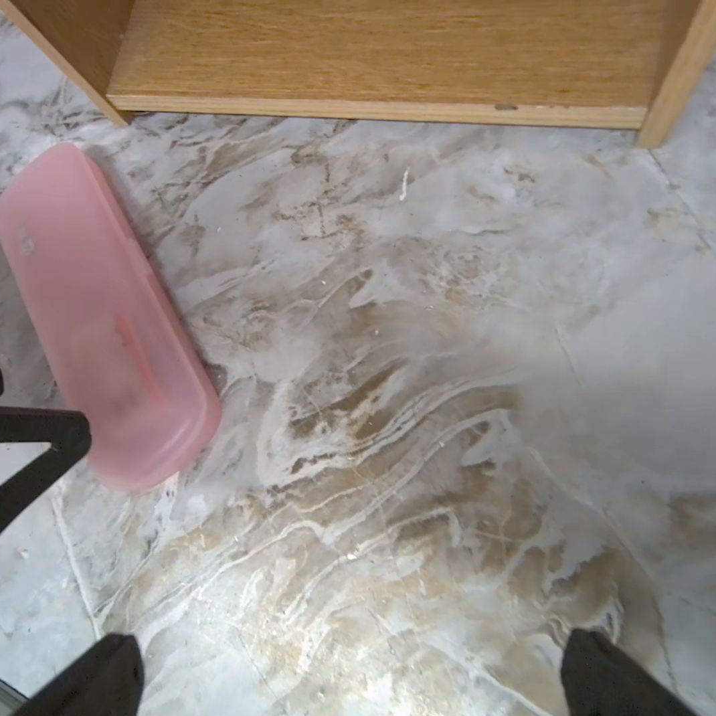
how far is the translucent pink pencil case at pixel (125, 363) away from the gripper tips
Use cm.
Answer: 21.3 cm
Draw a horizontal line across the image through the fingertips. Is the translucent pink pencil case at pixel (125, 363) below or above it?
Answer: above
